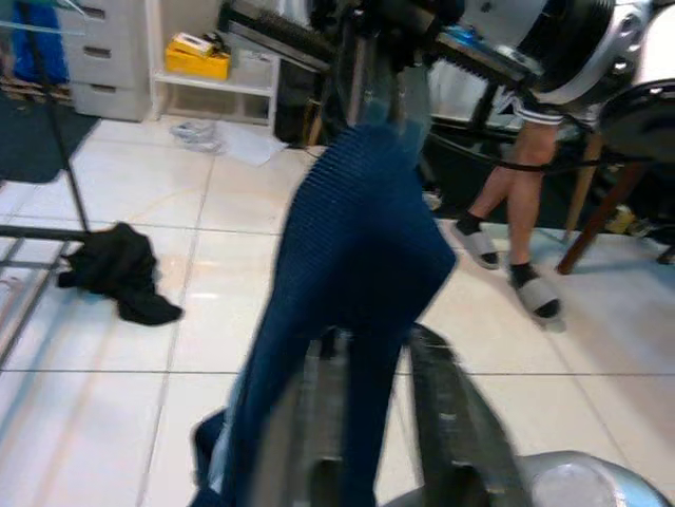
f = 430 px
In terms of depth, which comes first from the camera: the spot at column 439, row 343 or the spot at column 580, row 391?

spot at column 439, row 343

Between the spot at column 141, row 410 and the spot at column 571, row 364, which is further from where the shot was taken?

spot at column 571, row 364

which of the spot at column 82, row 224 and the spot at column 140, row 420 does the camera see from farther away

spot at column 82, row 224

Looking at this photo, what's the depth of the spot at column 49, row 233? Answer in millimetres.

1069

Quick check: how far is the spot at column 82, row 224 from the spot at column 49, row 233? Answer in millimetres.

80

